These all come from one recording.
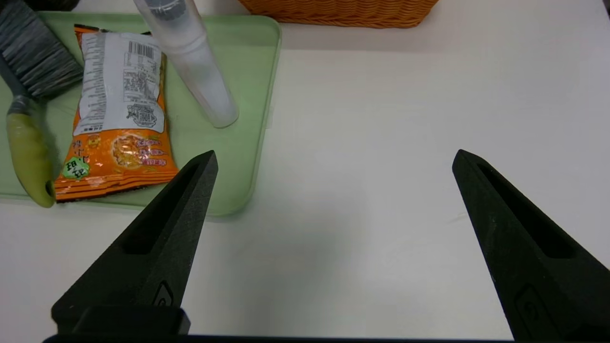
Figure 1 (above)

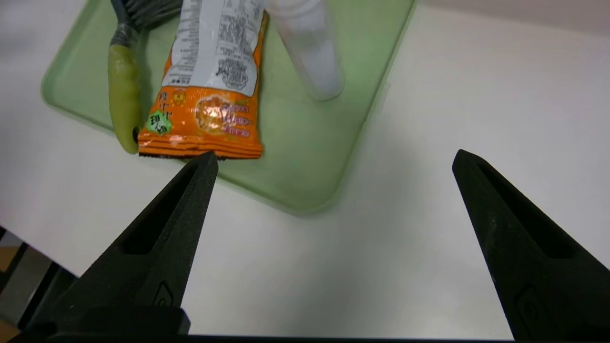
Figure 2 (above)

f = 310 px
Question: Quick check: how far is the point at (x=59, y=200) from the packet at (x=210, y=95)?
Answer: Around 22.2 cm.

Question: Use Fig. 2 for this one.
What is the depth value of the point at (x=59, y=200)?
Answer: Depth: 33.1 cm.

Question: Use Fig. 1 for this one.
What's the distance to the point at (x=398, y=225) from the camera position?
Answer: 29.2 cm, roughly.

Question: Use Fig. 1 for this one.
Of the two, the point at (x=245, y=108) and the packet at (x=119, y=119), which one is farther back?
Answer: I think the point at (x=245, y=108).

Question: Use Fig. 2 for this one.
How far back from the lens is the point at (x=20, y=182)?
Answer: About 35.0 cm.

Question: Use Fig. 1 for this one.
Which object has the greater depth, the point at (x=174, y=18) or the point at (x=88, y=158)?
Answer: Farther: the point at (x=88, y=158)

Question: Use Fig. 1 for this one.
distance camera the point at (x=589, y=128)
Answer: It's about 32.0 cm away.

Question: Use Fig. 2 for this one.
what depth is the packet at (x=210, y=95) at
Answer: 25.7 cm, roughly.

